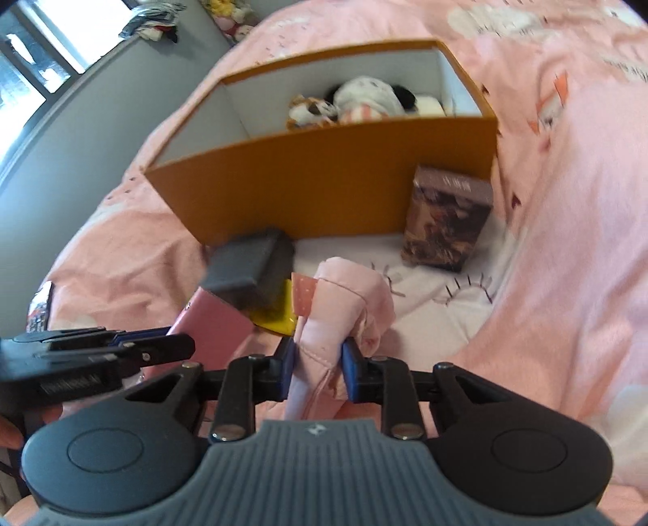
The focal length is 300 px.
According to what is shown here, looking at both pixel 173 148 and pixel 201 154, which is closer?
pixel 201 154

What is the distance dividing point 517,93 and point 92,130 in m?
1.579

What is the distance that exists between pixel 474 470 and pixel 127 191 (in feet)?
2.181

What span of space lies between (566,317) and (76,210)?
5.134 feet

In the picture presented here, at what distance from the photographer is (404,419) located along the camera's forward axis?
2.40 inches

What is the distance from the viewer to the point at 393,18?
36.0 cm

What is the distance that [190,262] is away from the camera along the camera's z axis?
12.49 inches

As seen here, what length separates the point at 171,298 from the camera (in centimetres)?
29.2

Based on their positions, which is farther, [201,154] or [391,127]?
[201,154]

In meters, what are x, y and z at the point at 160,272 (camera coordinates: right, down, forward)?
(-0.170, -0.001, 0.296)

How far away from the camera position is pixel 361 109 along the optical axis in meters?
0.293

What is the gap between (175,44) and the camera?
1272mm

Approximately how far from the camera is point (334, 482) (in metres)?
0.041

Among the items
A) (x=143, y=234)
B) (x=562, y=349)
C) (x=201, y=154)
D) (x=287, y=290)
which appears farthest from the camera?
(x=143, y=234)

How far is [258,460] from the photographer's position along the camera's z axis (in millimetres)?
47

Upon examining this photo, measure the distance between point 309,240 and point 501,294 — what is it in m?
0.182

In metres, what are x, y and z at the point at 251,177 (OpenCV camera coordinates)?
(-0.053, -0.076, 0.228)

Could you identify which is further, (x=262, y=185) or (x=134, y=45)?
(x=134, y=45)

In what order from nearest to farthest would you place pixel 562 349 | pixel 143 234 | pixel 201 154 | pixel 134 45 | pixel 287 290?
pixel 562 349, pixel 201 154, pixel 287 290, pixel 143 234, pixel 134 45

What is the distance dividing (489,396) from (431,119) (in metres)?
0.164

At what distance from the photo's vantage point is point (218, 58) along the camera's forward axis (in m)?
1.586

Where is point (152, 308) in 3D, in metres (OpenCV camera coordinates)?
(-0.178, 0.037, 0.291)

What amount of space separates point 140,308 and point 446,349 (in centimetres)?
30.2
